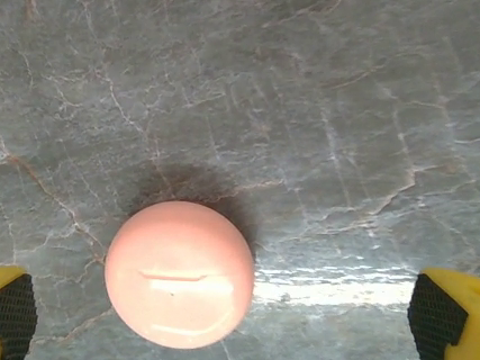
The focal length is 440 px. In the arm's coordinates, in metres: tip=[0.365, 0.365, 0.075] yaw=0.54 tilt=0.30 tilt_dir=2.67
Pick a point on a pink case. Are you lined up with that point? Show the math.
Pink case: at (179, 275)
Spot straight below the gripper: (248, 193)
Error right in the image ~ -0.019 m
Error up in the image ~ -0.020 m
Image right, in the arm's axes = (cos(yaw), sin(yaw)) = (cos(0.54), sin(0.54)) = (0.858, 0.514)
Image up, in the arm's axes = (-sin(yaw), cos(yaw)) = (-0.514, 0.858)
Move = error right * image right + error up * image up = -0.019 * (0.858, 0.514) + (-0.020) * (-0.514, 0.858) = (-0.006, -0.027) m
Target = tip + move = (0.365, 0.365) + (-0.006, -0.027) = (0.359, 0.338) m
Distance to move = sqrt((-0.006)**2 + (-0.027)**2) = 0.028 m
Lined up (within 0.02 m)? 0.028 >= 0.02, so no
